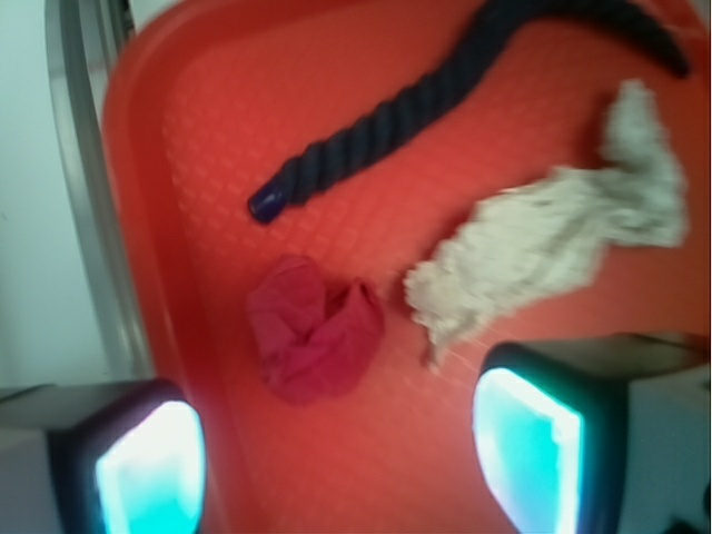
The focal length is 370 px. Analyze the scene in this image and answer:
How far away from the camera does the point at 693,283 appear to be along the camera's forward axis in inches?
5.45

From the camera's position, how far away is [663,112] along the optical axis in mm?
146

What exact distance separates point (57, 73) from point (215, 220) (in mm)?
97

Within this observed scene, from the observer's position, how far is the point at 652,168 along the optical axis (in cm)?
11.7

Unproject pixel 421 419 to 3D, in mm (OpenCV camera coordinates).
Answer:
(31, 54, 134)

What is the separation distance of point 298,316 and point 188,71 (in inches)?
4.79

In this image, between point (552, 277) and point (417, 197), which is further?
point (417, 197)

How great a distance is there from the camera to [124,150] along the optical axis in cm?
13.3

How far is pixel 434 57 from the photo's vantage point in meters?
0.148

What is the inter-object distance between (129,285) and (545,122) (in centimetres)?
17.7

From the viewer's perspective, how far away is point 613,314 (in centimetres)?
13.7

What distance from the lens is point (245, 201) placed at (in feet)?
0.470

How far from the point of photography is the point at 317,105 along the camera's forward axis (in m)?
0.147

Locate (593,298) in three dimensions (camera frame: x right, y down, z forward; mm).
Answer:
(99, 10, 138)

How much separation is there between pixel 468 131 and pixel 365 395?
11.0cm

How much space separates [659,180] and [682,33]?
110mm

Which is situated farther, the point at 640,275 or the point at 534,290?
the point at 640,275

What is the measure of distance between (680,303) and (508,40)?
0.429 ft

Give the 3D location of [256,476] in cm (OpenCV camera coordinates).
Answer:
(-3.0, 7.6, 13.3)

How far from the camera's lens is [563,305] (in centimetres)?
13.7
